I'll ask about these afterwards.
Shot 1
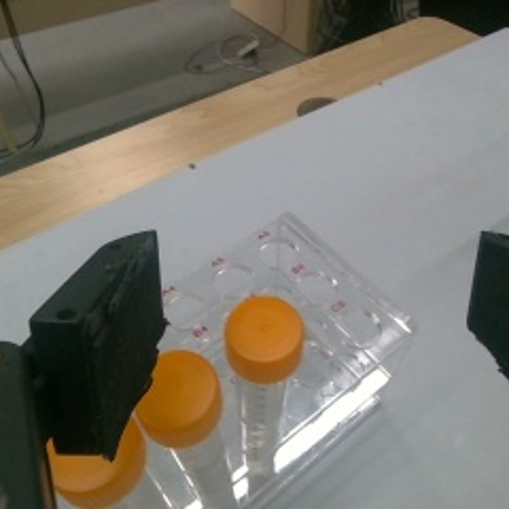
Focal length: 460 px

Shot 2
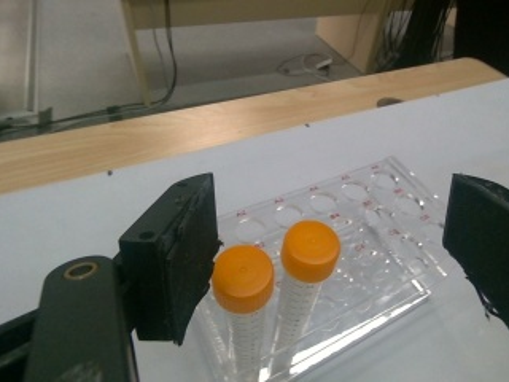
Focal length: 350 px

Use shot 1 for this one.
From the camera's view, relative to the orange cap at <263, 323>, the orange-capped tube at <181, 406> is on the left.
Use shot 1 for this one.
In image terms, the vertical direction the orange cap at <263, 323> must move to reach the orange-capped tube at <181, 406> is down.
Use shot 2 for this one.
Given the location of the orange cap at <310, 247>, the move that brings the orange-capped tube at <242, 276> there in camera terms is 0.023 m right, 0.008 m up and 0.010 m forward.
